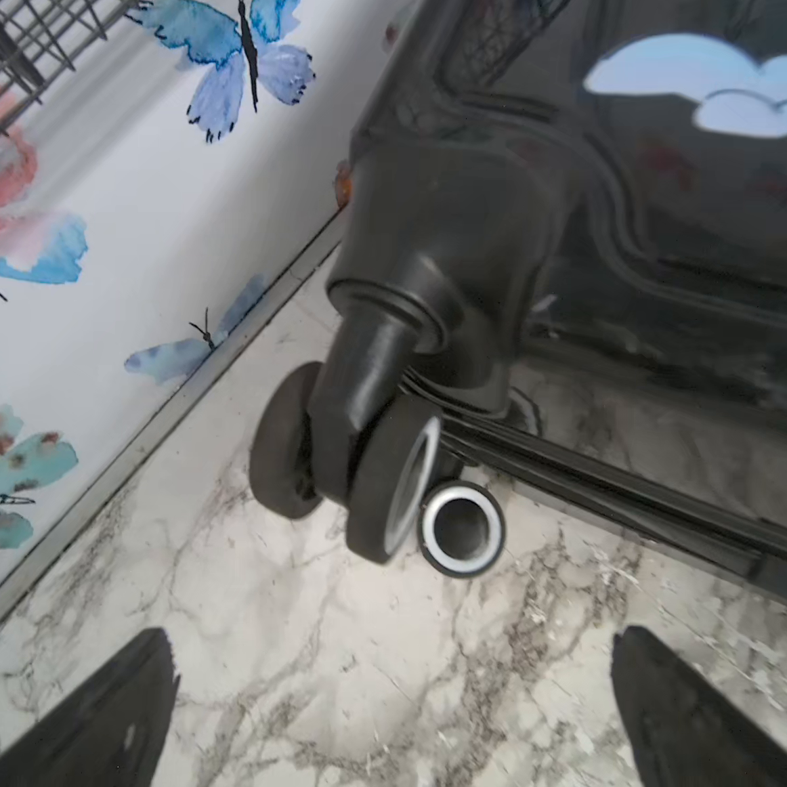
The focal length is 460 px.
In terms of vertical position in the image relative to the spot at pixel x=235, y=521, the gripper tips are further down.
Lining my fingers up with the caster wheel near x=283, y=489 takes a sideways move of 3 cm left.
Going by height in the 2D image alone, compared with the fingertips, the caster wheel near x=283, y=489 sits higher.
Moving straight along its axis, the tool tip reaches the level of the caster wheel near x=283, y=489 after 6 cm.
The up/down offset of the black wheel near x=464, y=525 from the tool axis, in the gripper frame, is 12 cm down.
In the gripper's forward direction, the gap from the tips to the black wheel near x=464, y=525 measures 17 cm.
